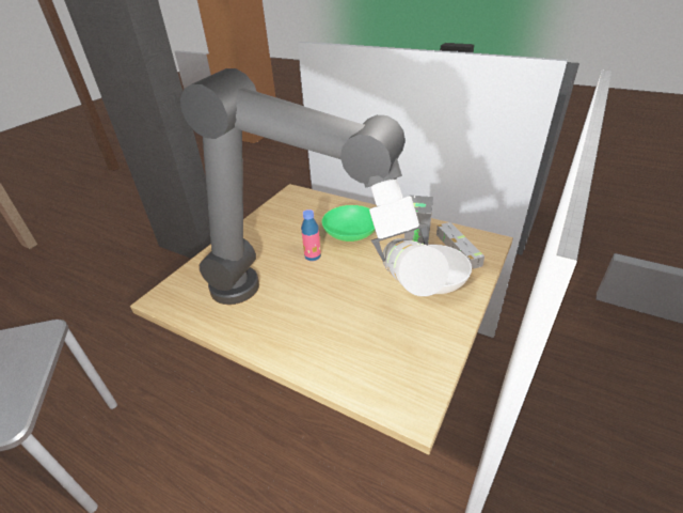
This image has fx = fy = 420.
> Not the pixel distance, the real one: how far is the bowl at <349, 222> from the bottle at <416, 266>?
Straight line: 70cm.
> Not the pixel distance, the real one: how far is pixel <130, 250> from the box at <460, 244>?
Straight line: 200cm.
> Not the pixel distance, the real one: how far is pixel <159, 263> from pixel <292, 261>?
Straight line: 138cm.
